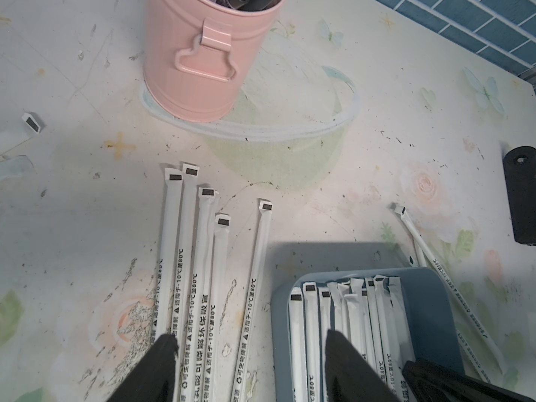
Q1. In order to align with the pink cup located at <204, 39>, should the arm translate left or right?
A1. left

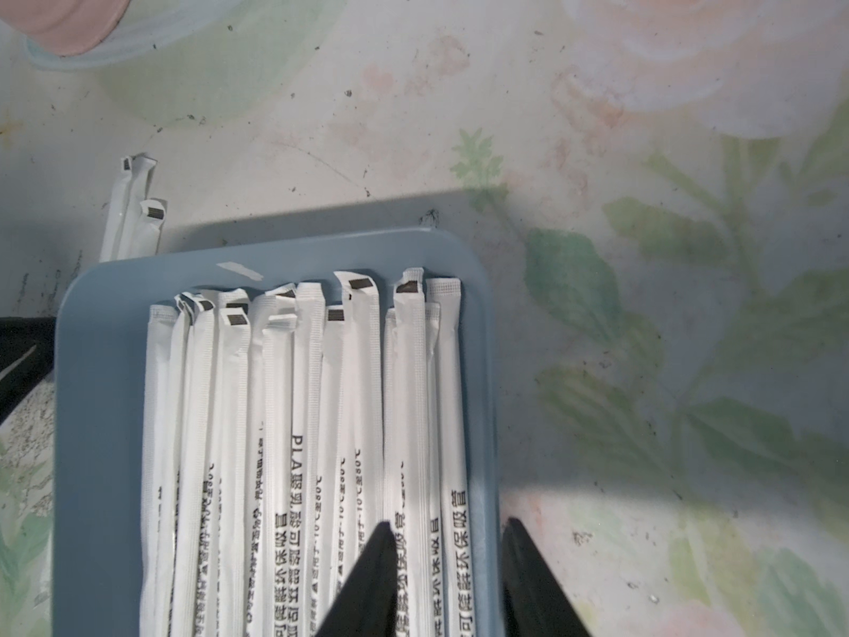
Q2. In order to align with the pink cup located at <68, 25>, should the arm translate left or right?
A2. left

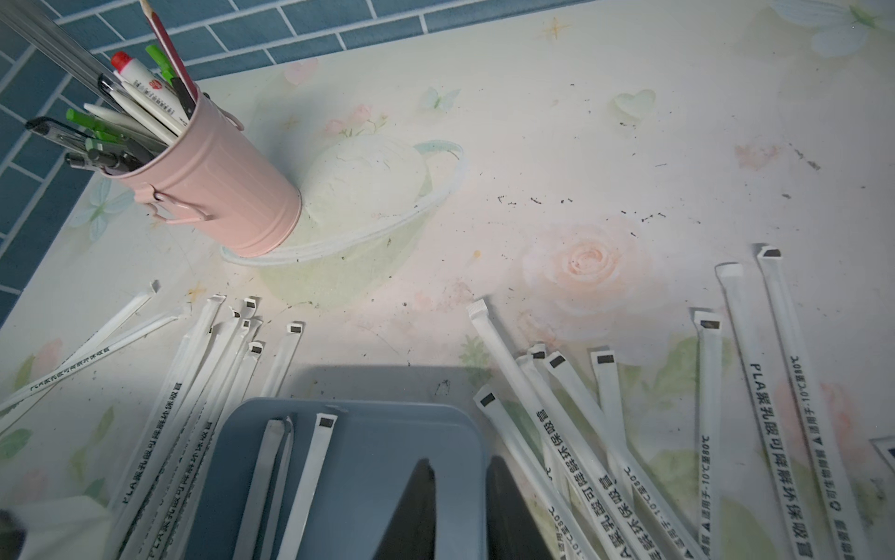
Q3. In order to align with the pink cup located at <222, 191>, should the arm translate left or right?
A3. left

